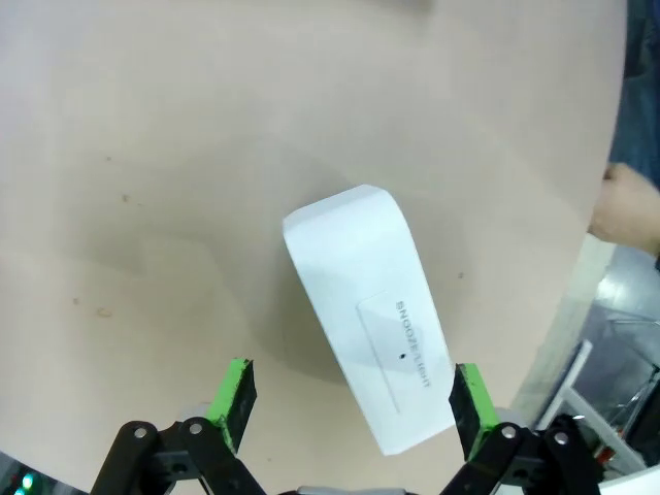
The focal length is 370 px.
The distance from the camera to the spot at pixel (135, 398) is 23.0 cm.
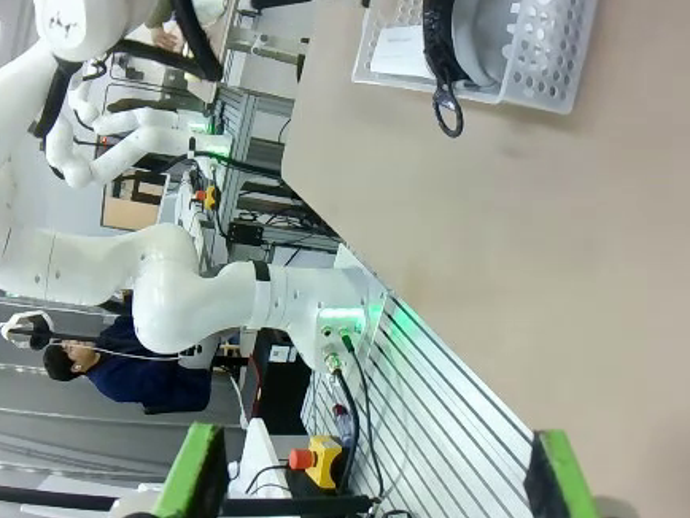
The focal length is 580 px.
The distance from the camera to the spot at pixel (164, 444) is 356.5 cm.
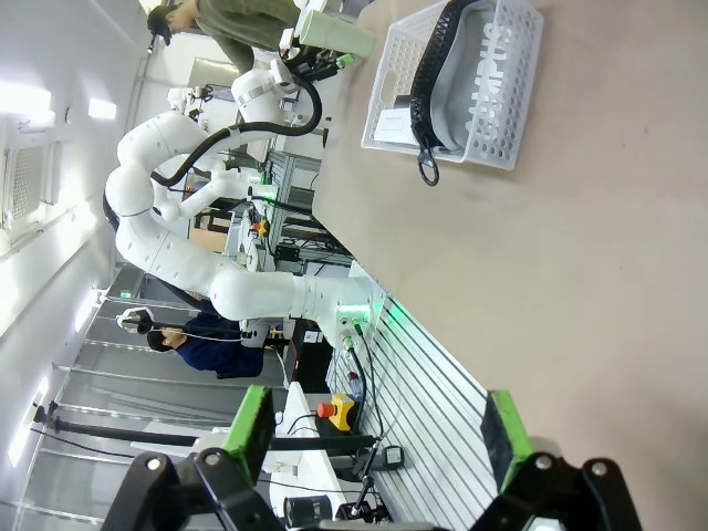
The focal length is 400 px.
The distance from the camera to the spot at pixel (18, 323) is 213.3 cm.
